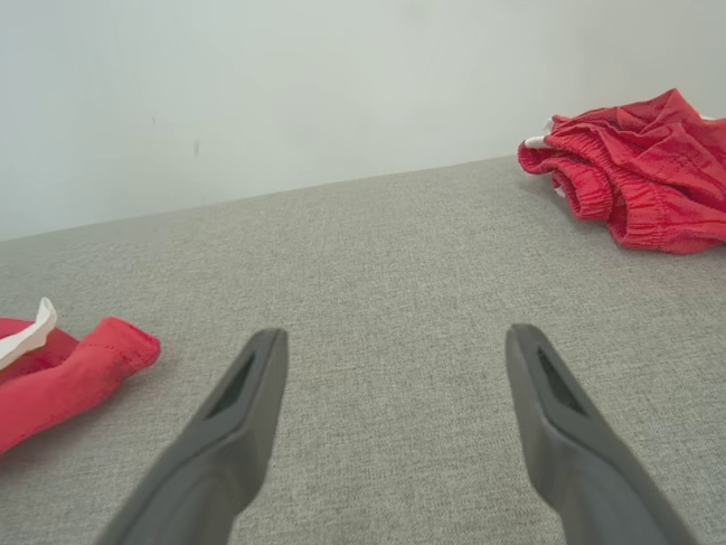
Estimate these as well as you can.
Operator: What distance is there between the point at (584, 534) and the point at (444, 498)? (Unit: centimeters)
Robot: about 11.5 cm
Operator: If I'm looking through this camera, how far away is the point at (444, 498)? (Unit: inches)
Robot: about 7.1 in
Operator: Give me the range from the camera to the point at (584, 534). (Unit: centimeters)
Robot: about 7.1 cm
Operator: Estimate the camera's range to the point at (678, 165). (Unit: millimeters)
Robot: about 263 mm
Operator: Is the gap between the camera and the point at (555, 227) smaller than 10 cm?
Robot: no
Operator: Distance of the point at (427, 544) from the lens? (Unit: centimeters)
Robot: about 16.8 cm
